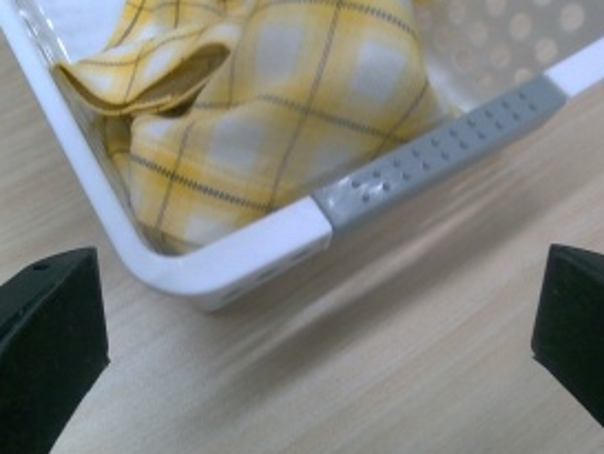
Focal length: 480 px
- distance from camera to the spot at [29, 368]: 0.065m
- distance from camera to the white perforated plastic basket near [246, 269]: 0.108m
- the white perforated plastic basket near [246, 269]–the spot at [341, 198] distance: 0.029m
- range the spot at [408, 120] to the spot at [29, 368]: 0.112m
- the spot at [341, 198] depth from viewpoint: 0.118m
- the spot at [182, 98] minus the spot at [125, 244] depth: 0.053m
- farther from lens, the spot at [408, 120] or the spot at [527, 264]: the spot at [527, 264]
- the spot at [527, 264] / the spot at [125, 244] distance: 0.160m
